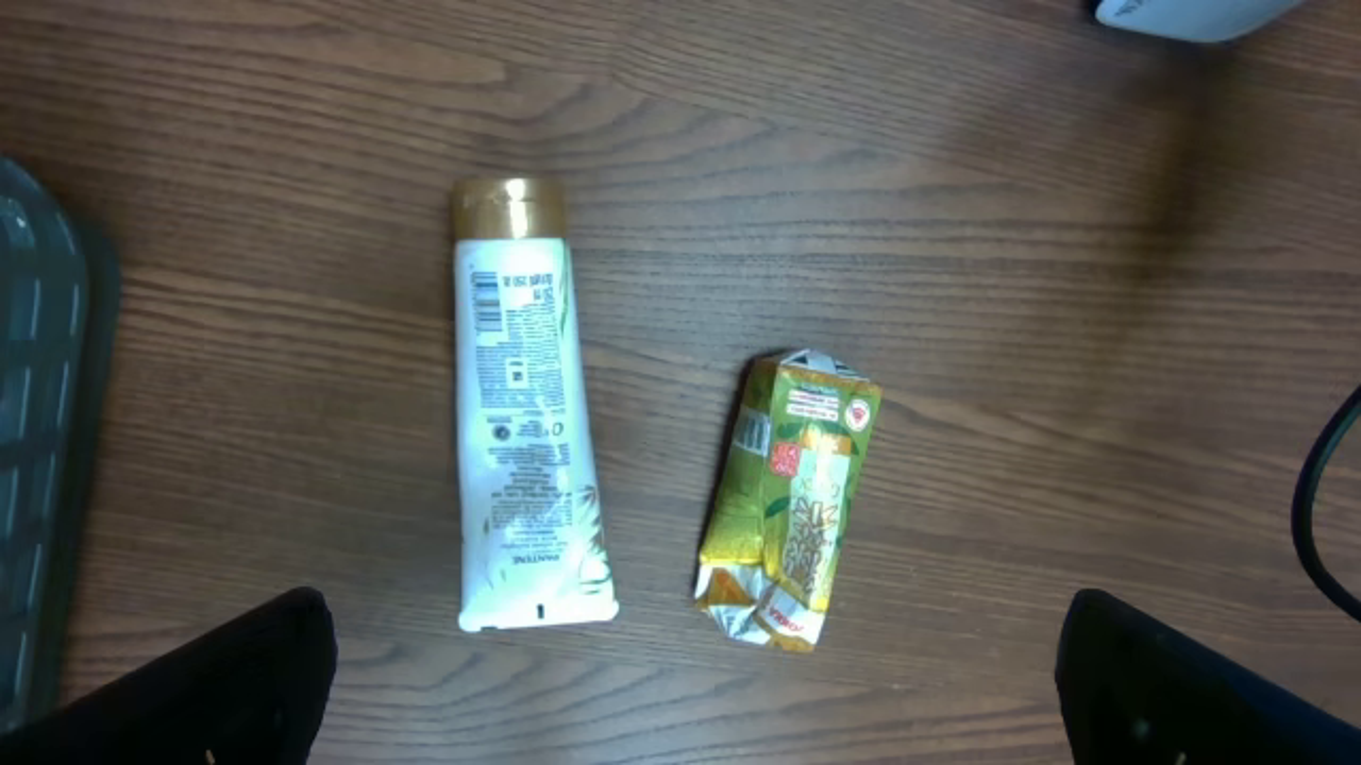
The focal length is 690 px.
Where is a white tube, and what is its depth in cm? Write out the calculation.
Location: (536, 566)
Edge pixels: (513, 179), (539, 622)
Size in pixels = √((539 − 513)² + (622 − 179)²) = 444 px
Real size ≈ 20.7 cm
Depth = focal length × real size / size in pixels = 690 × 20.7 / 444 = 32.2 cm
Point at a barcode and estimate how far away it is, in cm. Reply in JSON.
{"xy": [753, 423], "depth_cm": 32.5}
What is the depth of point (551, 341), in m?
0.298
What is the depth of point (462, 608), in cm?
33.3
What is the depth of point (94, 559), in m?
0.315
